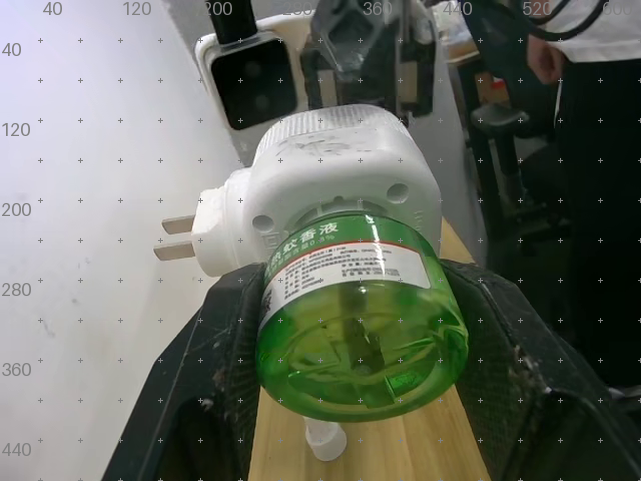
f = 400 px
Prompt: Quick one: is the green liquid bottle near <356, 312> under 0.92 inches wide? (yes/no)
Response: No

